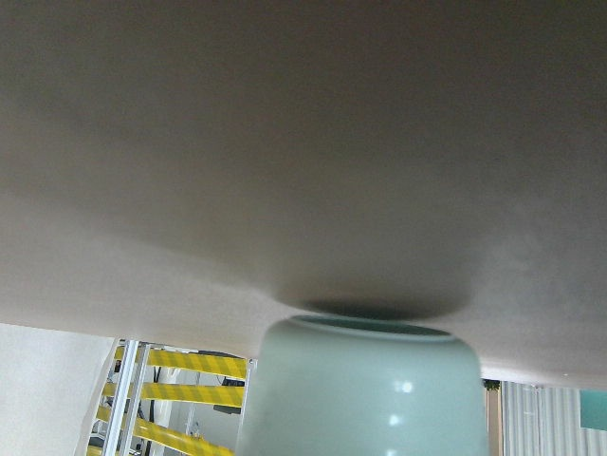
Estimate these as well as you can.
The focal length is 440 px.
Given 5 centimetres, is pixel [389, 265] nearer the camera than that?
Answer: no
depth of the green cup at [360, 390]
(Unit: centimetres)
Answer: 10.0
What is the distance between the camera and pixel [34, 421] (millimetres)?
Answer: 1191
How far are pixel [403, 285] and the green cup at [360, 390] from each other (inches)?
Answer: 1.1
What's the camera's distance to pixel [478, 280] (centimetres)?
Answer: 7.7
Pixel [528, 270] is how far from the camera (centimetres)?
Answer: 6.8
